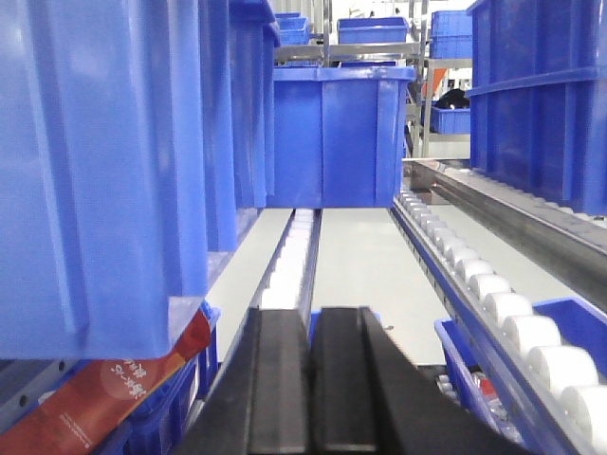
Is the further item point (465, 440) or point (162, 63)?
point (162, 63)

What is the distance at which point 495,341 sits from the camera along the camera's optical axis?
0.321 m

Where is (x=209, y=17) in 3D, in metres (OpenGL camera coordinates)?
(-0.056, 0.116, -0.281)

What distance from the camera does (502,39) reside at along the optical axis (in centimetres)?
77.7

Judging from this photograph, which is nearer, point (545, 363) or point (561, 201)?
point (545, 363)

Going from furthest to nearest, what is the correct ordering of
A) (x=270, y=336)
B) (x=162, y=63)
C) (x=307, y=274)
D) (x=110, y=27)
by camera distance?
(x=307, y=274)
(x=162, y=63)
(x=110, y=27)
(x=270, y=336)

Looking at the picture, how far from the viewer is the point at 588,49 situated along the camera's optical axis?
53.3 cm

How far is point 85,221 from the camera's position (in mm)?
181

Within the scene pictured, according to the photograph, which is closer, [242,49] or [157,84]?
[157,84]

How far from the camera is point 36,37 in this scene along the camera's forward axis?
6.34 inches

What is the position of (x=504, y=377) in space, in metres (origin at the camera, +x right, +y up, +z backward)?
(0.130, -0.108, -0.306)

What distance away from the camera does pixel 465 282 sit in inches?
13.69

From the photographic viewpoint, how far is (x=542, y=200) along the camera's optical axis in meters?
0.652

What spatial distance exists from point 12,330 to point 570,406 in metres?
0.261

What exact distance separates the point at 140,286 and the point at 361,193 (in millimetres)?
438

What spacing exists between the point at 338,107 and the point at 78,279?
430 mm

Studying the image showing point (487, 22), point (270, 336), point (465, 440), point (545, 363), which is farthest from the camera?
point (487, 22)

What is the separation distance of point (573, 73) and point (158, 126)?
527 millimetres

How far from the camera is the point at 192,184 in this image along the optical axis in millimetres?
218

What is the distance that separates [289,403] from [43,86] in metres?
0.146

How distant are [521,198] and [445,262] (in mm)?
167

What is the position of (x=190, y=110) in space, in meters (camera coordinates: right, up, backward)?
(-0.051, 0.046, -0.211)

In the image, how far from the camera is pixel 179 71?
208 mm
